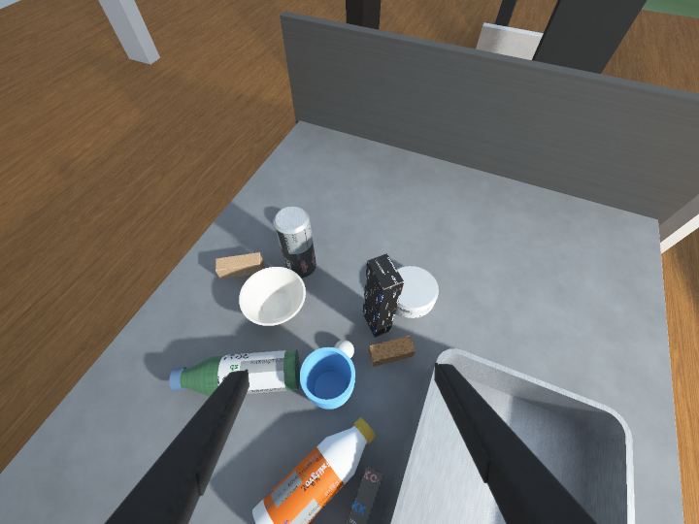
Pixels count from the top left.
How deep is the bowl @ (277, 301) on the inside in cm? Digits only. 4.0
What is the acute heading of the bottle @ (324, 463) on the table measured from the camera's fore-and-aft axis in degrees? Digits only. 48
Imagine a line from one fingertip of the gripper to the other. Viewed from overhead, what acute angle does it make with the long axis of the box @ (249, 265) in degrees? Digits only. 8
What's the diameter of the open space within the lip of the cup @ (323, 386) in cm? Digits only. 6.0
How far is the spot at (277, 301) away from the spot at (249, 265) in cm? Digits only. 7.8
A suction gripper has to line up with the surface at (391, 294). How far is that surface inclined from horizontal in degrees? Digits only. 90
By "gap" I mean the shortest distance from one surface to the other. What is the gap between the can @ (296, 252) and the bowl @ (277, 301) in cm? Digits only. 0.8
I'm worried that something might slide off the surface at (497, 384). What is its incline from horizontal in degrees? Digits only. 89
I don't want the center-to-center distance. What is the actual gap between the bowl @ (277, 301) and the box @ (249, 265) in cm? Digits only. 2.4
